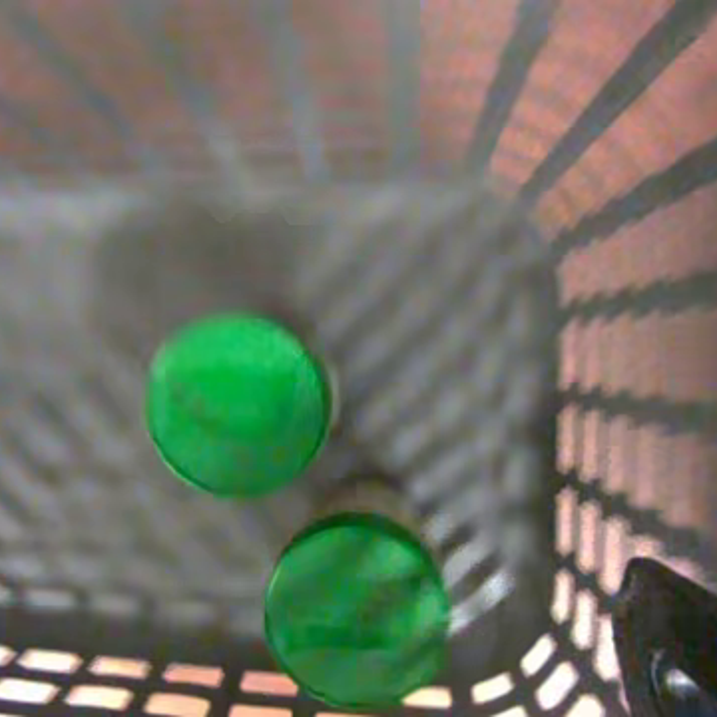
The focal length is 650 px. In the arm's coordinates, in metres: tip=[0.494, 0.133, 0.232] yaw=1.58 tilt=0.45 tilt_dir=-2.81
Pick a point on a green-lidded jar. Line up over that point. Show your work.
Green-lidded jar: pixel (238, 381)
Going straight down, the gripper lands at: (356, 426)
Gap right in the picture: about -0.037 m
Gap up in the picture: about 0.025 m
Picture right, in the arm's axes = (cos(yaw), sin(yaw)) = (cos(1.58), sin(1.58)) = (-0.009, 1.000)
Picture up, in the arm's axes = (-sin(yaw), cos(yaw)) = (-1.000, -0.009)
Move = gap right * picture right + gap up * picture up = -0.037 * (-0.009, 1.000) + 0.025 * (-1.000, -0.009) = (-0.025, -0.037) m
Goal = tip + move = (0.494, 0.133) + (-0.025, -0.037) = (0.469, 0.096) m
Distance to move = sqrt((-0.025)^2 + (-0.037)^2) = 0.045 m
Lined up to begin with (within 0.02 m)? 0.045 >= 0.02, so no
